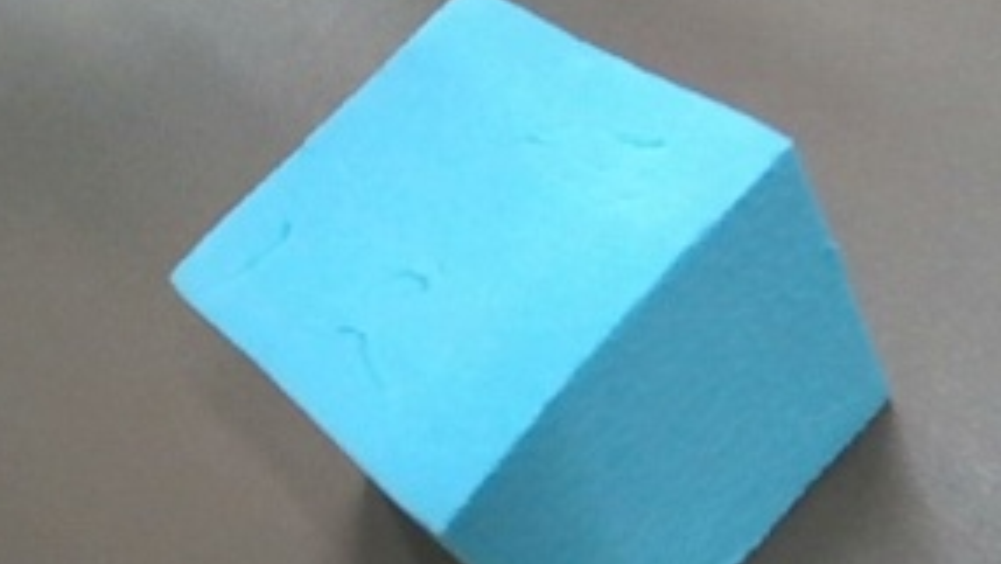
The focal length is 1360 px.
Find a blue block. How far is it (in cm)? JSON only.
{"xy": [547, 282], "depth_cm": 15.6}
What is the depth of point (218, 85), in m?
0.30
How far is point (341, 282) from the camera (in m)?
0.17
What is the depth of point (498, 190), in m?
0.17
